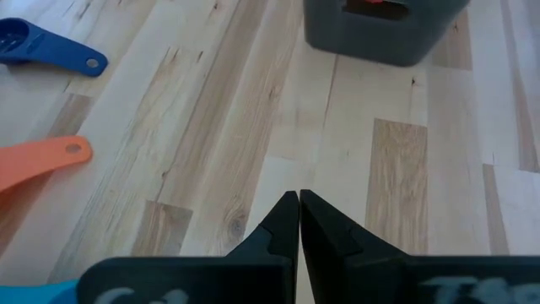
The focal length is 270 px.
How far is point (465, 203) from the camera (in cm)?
21.0
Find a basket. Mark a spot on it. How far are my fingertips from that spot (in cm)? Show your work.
Where the fingertips would meet: pixel (297, 202), depth: about 11.0 cm
Basket: pixel (370, 42), depth: about 25.5 cm
Ahead = object depth - fingertip depth = 25.5 - 11.0 = 14.5 cm
Right of the fingertips: about 8.2 cm
Down from the fingertips: about -12.4 cm
Total distance = sqrt(ahead^2 + right^2 + down^2) = sqrt(14.5^2 + 8.2^2 + (-12.4)^2) = 20.8 cm
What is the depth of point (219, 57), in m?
0.282
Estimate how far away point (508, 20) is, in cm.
29.1
